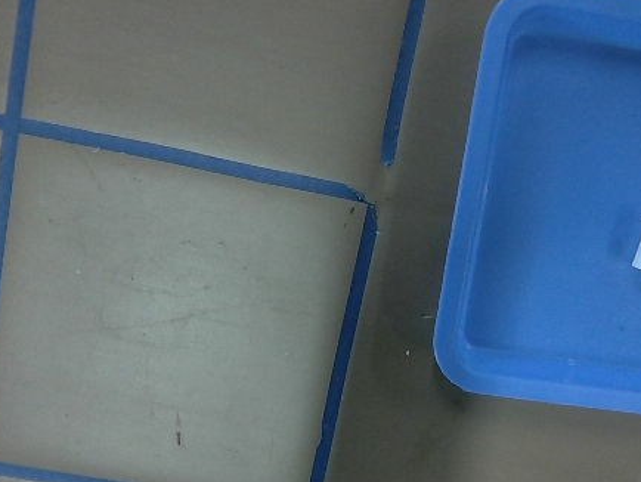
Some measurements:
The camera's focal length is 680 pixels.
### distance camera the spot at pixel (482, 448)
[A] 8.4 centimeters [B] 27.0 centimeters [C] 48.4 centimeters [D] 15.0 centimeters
[C] 48.4 centimeters

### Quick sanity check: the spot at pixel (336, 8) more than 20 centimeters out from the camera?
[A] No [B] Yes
[B] Yes

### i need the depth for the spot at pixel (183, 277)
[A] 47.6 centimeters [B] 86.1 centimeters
[A] 47.6 centimeters

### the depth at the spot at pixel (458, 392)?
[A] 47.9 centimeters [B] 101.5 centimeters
[A] 47.9 centimeters

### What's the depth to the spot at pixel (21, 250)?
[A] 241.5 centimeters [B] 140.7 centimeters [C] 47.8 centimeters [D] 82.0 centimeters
[C] 47.8 centimeters

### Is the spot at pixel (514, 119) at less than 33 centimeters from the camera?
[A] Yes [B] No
[B] No

